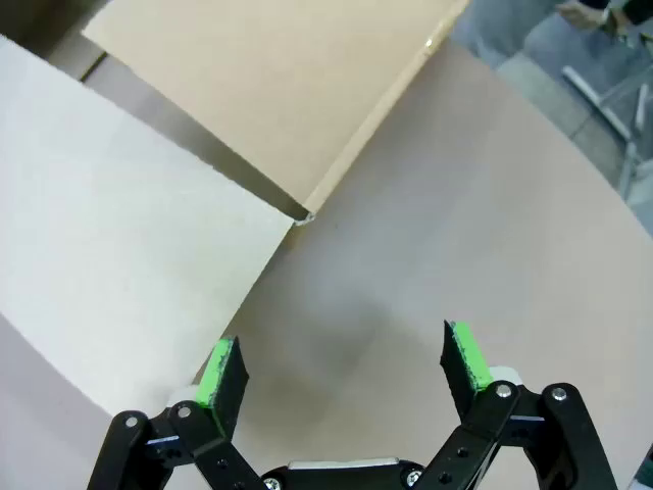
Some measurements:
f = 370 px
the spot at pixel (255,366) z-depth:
24.8 cm
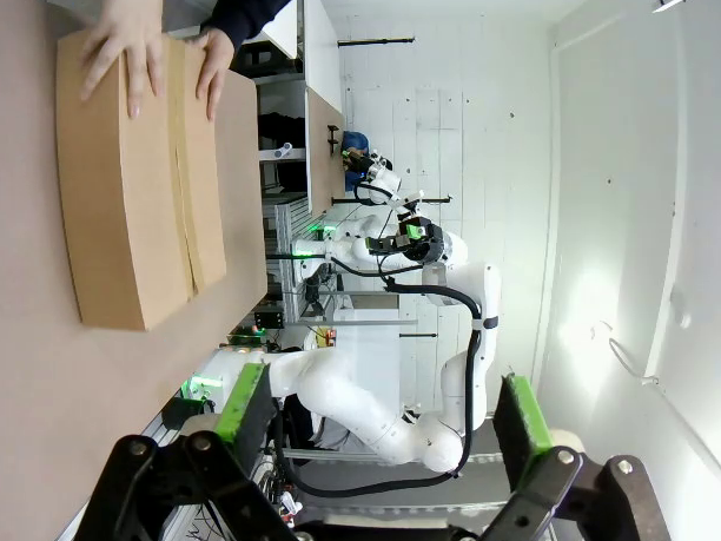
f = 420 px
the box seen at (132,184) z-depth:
45.5 cm
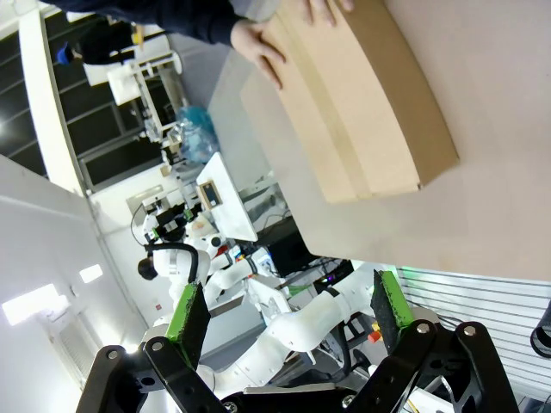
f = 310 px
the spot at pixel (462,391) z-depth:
7.8 cm
